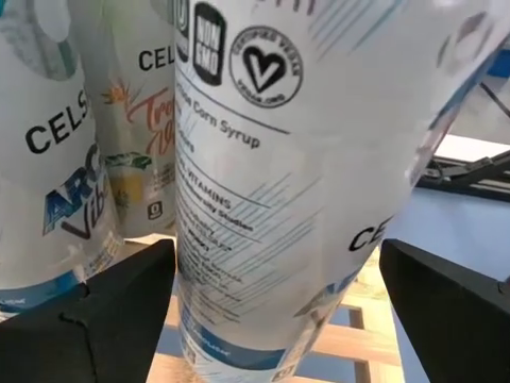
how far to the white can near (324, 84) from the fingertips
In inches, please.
2.7

